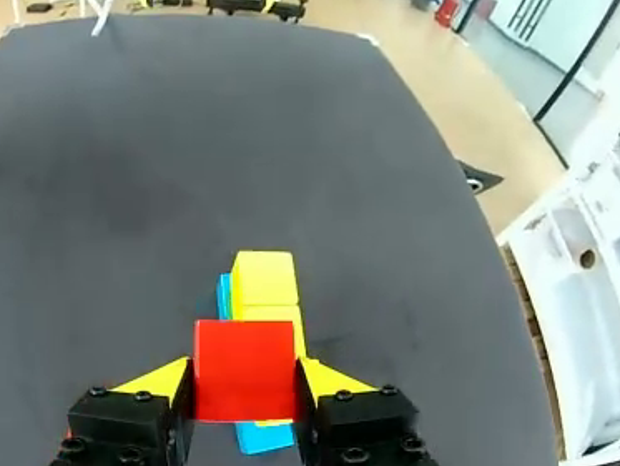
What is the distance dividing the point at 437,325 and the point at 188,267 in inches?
8.79

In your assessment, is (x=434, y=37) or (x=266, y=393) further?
(x=434, y=37)

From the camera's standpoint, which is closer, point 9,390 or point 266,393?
point 266,393

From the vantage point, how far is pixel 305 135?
0.39 m

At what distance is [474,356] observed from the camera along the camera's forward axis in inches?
11.61

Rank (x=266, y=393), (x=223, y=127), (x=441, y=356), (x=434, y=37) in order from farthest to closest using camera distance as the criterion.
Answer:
(x=434, y=37)
(x=223, y=127)
(x=441, y=356)
(x=266, y=393)

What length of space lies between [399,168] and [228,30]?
349 millimetres

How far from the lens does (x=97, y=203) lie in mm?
261

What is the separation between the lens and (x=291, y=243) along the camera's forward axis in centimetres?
30.0

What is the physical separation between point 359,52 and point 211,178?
41.8 cm

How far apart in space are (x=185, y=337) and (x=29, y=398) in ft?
0.42

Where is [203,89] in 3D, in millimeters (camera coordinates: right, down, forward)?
(-123, -175, 385)

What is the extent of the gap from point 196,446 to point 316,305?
0.463ft

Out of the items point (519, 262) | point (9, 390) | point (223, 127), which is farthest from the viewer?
point (519, 262)

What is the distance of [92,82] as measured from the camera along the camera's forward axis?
0.34 meters

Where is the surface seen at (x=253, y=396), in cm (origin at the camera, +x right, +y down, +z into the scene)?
(-1.7, 5.4, 10.5)

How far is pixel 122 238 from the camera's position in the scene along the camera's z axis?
25.3 centimetres

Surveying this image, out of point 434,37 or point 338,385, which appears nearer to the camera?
point 338,385

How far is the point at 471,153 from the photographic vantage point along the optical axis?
2043mm

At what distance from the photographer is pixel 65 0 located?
6.113 feet

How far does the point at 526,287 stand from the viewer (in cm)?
138.2

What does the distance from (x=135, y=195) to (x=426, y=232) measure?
287mm

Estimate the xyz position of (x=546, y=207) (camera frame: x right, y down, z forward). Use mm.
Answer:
(1013, -108, 1248)
